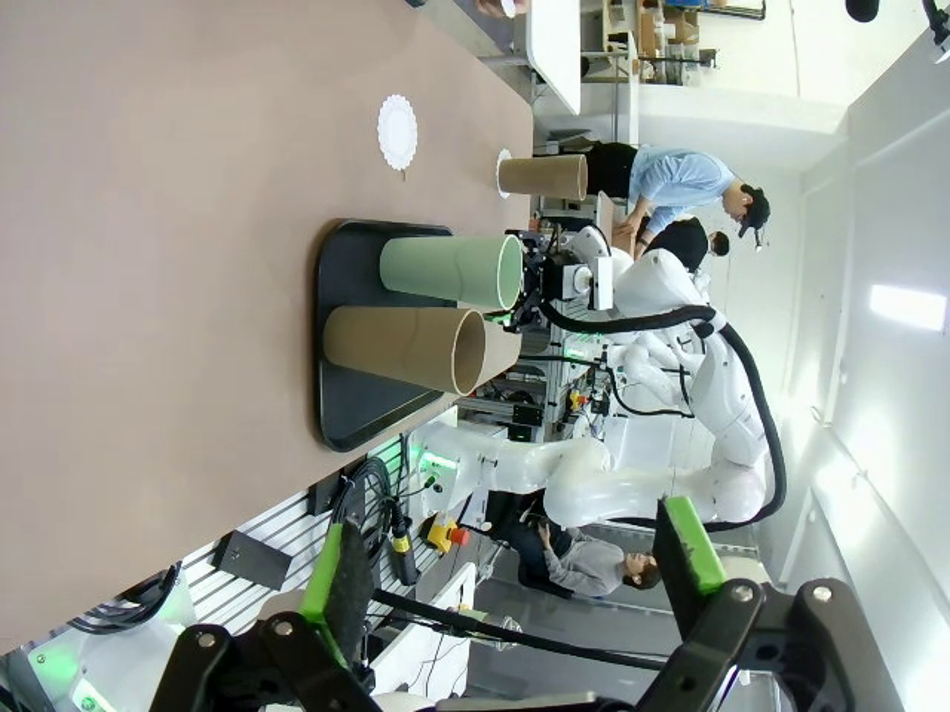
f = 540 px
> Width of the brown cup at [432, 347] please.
~72 millimetres.
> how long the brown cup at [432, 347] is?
~172 millimetres.
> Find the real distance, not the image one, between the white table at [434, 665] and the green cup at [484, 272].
~1072 millimetres.
